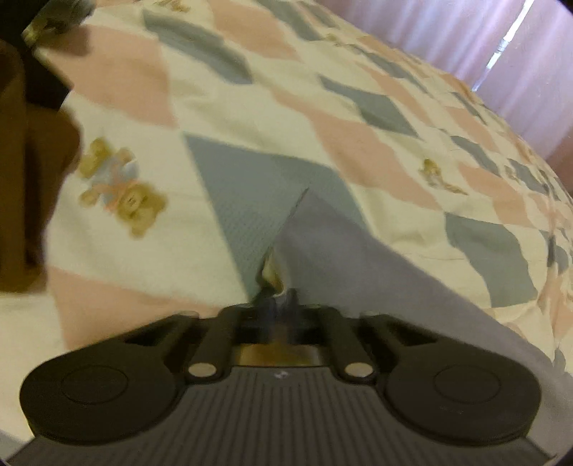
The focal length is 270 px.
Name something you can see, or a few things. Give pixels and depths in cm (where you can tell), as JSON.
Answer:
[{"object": "checked bedspread", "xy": [251, 108], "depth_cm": 21.4}, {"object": "grey garment", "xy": [357, 273]}]

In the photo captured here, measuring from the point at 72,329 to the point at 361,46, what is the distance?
2.085 feet

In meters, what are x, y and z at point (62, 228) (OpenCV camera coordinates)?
(-0.129, 0.001, 0.117)

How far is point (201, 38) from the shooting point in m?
0.25

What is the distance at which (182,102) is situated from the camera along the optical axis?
0.610 ft

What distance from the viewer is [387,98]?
33.8 cm

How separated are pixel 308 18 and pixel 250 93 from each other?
36.7cm

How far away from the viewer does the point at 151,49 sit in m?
0.20

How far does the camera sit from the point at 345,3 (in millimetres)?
1001

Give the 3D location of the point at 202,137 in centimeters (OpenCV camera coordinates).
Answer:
(-5.6, -6.4, 17.7)

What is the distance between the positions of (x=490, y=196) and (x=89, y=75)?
1.545ft

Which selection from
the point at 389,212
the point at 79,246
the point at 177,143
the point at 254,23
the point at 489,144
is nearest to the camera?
the point at 79,246

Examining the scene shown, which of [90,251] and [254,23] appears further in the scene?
[254,23]

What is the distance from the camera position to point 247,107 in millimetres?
213

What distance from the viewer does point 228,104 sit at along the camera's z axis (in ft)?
0.68

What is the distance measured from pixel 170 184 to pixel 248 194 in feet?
0.16

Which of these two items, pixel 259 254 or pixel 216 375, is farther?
pixel 259 254

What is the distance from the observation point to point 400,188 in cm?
23.3
